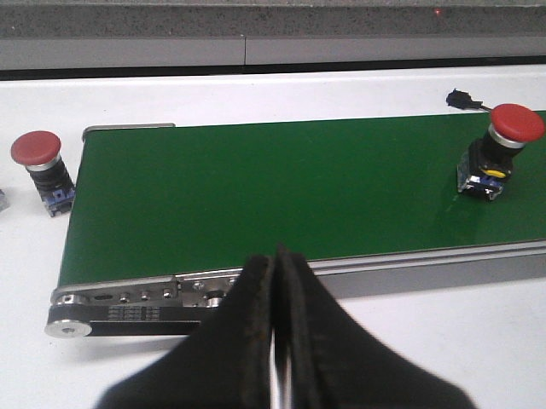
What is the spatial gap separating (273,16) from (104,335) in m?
0.380

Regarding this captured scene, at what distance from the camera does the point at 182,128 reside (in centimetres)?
38.4

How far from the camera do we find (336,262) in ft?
1.022

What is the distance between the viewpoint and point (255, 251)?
30.8cm

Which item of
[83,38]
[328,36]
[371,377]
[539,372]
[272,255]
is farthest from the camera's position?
[328,36]

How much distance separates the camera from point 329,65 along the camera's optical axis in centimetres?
57.0

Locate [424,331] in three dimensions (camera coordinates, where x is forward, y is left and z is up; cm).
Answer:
(34.9, -12.5, -12.0)

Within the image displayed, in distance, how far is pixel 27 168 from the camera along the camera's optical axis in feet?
1.136

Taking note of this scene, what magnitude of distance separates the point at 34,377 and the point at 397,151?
34.4 cm

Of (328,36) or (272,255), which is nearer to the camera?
(272,255)

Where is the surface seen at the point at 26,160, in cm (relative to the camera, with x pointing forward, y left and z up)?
(33.9, 19.9, 2.0)

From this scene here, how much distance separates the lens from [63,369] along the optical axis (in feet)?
1.021

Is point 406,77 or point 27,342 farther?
point 406,77

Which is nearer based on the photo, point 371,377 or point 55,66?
point 371,377

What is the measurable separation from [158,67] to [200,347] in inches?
20.32

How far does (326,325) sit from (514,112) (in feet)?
1.001

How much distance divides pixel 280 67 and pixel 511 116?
317mm

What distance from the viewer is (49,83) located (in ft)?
1.671

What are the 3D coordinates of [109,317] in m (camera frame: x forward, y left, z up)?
(0.275, 0.107, -0.086)

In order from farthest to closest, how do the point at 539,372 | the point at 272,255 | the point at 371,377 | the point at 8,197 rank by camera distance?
1. the point at 8,197
2. the point at 539,372
3. the point at 272,255
4. the point at 371,377

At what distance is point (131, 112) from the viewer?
490 mm

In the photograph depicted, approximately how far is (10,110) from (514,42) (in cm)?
65.2

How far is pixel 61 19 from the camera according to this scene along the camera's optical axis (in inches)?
18.03
